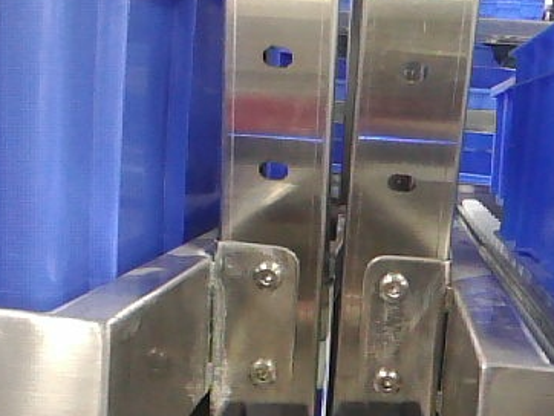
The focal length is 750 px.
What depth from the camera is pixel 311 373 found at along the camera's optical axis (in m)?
0.352

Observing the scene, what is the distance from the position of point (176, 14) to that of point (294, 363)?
182mm

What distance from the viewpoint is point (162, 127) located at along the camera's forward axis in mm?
383

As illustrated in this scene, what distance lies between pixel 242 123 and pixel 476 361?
0.530ft

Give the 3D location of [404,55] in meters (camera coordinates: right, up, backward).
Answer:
(0.057, 0.068, -0.339)

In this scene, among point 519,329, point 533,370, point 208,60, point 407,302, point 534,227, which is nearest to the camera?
point 533,370

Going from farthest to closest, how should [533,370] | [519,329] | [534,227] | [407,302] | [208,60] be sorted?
[534,227] > [208,60] > [407,302] > [519,329] > [533,370]

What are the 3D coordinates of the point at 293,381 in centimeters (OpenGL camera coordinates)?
(0.8, -8.3, -36.0)

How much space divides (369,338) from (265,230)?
0.071 m

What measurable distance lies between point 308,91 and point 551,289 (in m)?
0.210

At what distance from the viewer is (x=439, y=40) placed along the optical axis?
1.094ft

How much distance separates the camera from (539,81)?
56.7cm

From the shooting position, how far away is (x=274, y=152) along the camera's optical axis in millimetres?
347

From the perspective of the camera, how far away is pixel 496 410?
237 mm

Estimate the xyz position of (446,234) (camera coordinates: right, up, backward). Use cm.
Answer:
(7.7, -1.2, -34.0)

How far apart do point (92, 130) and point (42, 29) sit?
46mm

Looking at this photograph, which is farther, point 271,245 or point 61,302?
point 271,245

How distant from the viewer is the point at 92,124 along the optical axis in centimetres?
31.2

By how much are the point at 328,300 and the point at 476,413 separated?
118 millimetres

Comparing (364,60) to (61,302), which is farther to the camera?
(364,60)

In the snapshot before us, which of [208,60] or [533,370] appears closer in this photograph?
[533,370]

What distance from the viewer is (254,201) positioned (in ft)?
1.191

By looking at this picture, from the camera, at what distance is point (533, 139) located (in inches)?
22.78
